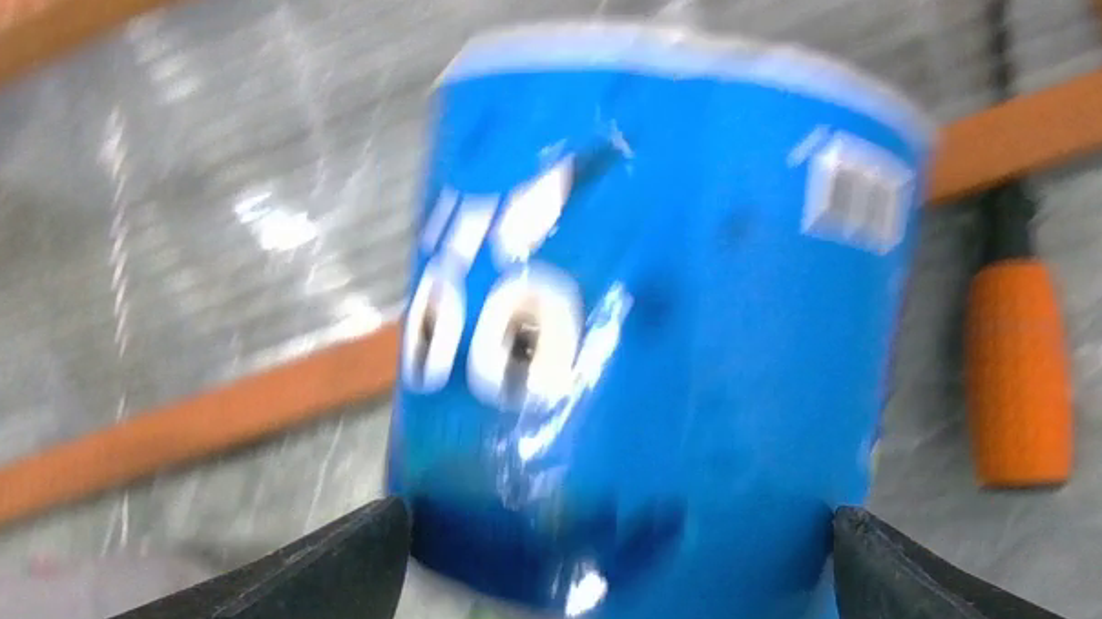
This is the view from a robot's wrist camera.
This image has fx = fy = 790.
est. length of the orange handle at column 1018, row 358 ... 6.3cm
